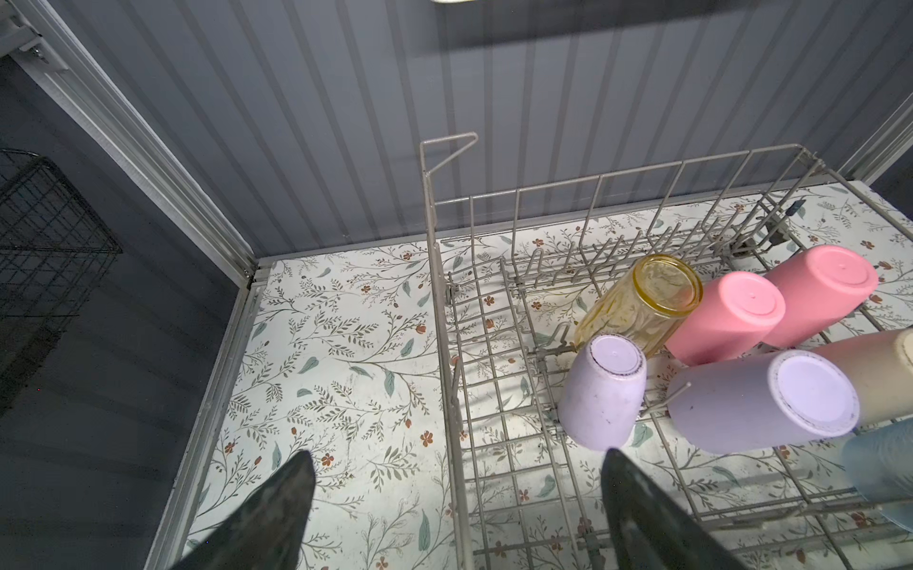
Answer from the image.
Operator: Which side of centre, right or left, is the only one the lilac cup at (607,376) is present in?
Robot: right
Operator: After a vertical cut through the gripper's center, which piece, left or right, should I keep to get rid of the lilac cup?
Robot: left
